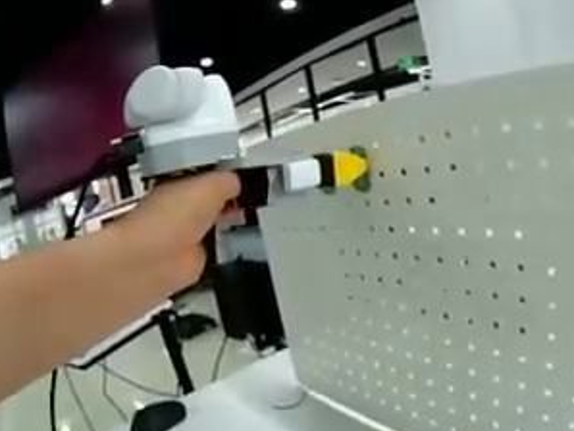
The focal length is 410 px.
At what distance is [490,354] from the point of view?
29.6 cm

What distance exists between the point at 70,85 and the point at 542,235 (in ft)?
2.94

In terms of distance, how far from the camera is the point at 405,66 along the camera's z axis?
3630mm

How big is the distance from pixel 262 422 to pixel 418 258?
0.34 meters

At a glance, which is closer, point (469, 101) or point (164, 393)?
point (469, 101)

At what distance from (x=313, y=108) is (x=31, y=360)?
468.8cm

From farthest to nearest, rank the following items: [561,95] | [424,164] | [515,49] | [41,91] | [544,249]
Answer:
[515,49] > [41,91] > [424,164] > [544,249] > [561,95]

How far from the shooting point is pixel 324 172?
0.33 m

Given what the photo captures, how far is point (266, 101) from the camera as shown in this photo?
525.3cm

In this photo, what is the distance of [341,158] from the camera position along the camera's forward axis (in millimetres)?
345

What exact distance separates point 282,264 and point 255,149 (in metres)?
0.16

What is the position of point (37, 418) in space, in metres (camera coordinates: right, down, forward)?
(-1.869, 1.344, 2.276)

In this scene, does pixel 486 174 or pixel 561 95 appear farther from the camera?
pixel 486 174

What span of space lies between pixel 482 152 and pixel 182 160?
0.21m

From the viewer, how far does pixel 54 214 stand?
206.23 inches

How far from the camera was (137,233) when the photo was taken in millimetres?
244

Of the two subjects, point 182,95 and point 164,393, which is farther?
point 164,393

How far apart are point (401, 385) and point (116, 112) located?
67.4 centimetres

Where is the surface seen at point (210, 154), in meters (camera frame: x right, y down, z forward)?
(-0.051, -0.042, 0.270)

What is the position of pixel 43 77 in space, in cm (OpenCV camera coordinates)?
(-58.9, -35.4, 82.0)

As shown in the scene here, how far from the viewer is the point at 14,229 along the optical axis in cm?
500.7

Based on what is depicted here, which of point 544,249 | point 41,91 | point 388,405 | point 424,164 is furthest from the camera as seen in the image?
point 41,91

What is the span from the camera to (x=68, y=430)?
2052mm
